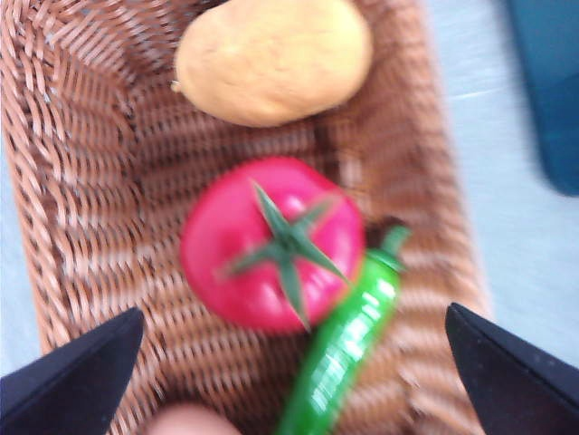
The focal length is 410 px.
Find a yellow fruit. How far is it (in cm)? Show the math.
Pixel: (260, 62)
Edge pixels: (175, 63), (369, 63)
Span in the image = 369 - 175 = 194 px
Physical span ≈ 9.2 cm
Depth = focal length * physical span / span in the image = 410 * 9.2 / 194 = 19.4 cm
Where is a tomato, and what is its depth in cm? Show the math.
Pixel: (228, 230)
Edge pixels: (222, 317), (321, 175)
Span in the image = sqrt((321 - 222)^2 + (317 - 175)^2) = 173 px
Physical span ≈ 7.4 cm
Depth = focal length * physical span / span in the image = 410 * 7.4 / 173 = 17.5 cm
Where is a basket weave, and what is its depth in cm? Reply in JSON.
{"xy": [111, 153], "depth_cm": 22.3}
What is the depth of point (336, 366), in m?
0.206
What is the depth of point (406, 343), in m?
0.229
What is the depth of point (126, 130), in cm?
23.5
